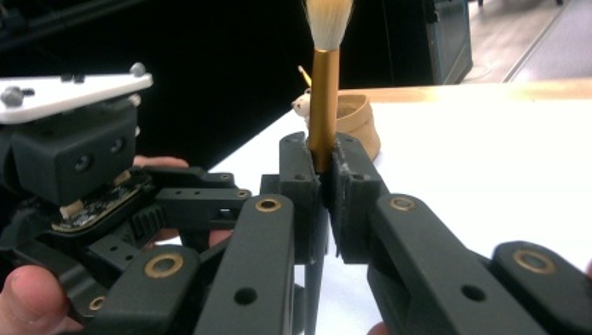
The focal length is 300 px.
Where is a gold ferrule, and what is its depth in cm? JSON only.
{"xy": [326, 62], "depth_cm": 9.0}
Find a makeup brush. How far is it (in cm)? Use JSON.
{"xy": [327, 35], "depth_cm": 8.5}
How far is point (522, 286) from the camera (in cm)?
5.2
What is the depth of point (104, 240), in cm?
12.3
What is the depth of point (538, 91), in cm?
40.1
